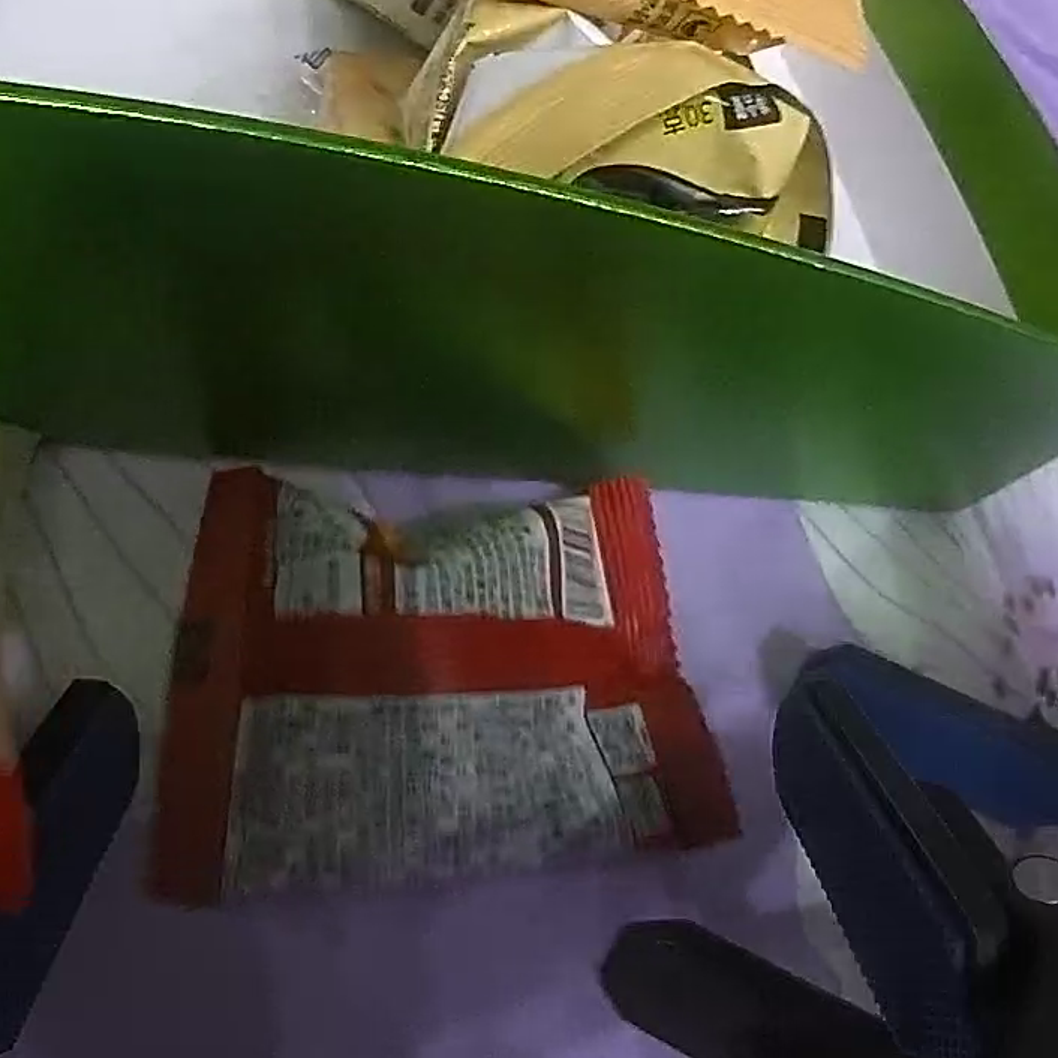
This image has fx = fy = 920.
Would a person carrying the green box located at (105, 270) over to the red snack packet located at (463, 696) have to move it toward the right or the left side of the photo?
a: left b: right
Answer: b
with the green box located at (105, 270) as reference, is the red snack packet up or down in the image
a: up b: down
Answer: b
Is the red snack packet over 3 centimetres wide?
a: Yes b: No
Answer: a
